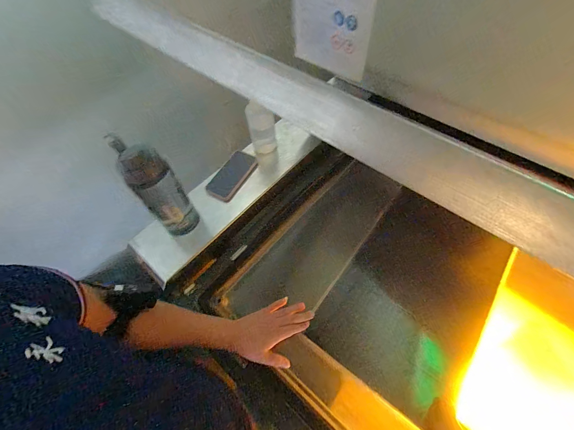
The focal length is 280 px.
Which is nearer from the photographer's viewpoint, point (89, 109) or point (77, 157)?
point (89, 109)

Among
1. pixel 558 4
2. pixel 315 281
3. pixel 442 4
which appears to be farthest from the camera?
pixel 315 281

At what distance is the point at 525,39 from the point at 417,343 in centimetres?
55.5

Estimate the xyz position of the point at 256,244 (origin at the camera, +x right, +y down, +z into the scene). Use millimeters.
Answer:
(-80, 77, 725)

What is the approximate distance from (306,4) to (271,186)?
1.411 feet

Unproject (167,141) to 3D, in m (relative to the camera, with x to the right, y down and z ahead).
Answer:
(-0.338, -0.207, 0.788)

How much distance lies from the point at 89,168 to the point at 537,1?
1086 mm

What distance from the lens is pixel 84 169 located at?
866 millimetres

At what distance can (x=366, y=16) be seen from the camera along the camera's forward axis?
0.574 meters

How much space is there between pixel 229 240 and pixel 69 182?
0.601 m

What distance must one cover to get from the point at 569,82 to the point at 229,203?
26.93 inches

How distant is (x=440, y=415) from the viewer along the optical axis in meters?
0.477

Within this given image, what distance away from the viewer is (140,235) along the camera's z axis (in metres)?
0.690

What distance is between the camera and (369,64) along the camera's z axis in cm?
58.9

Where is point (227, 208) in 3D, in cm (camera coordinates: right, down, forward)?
(-15.5, -1.7, 73.0)

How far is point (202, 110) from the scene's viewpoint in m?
0.724

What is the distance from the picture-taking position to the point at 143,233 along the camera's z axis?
69.5 cm

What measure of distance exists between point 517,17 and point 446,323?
21.51 inches

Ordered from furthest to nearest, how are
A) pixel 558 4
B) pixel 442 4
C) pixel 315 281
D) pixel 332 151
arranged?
pixel 332 151
pixel 315 281
pixel 442 4
pixel 558 4

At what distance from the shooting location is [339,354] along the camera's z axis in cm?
58.4

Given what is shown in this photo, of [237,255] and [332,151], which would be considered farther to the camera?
[332,151]

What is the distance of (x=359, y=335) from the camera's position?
58.9cm

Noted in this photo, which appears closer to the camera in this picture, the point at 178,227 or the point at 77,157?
the point at 178,227
